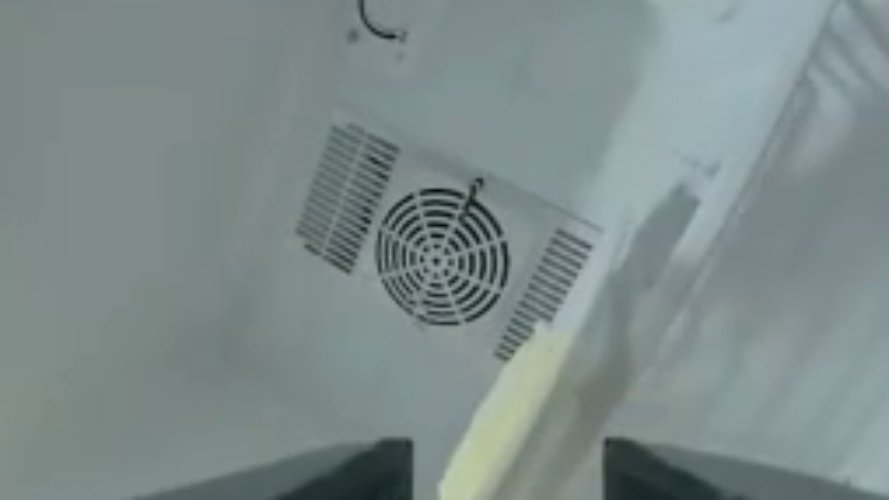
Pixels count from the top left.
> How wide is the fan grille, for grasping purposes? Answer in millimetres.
80 mm
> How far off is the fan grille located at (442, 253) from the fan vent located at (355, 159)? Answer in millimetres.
77 mm
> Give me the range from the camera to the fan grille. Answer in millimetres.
297 mm
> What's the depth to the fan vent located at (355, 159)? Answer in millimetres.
307 mm
